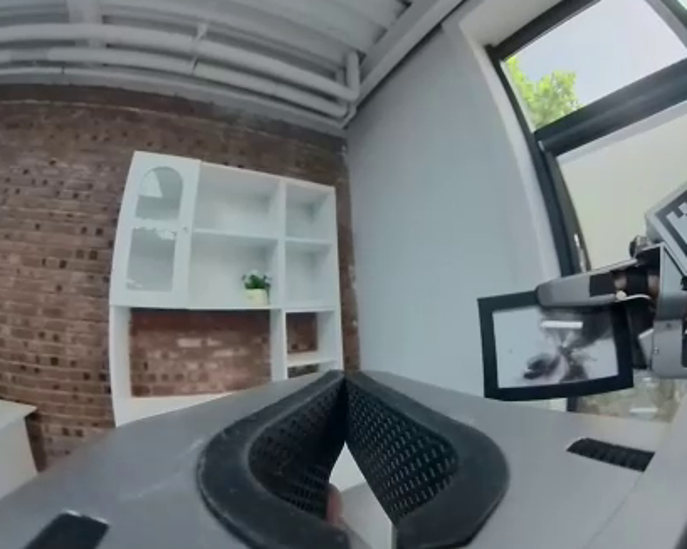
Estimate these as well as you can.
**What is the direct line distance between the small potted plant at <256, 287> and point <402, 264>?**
The distance is about 80cm.

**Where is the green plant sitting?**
The green plant is sitting on a shelf of the white cabinet.

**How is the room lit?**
Bright daylight from the window

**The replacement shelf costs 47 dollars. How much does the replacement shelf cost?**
The replacement shelf costs 47 dollars.

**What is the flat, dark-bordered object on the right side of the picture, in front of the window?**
It is a black rectangular frame held by a gripper.

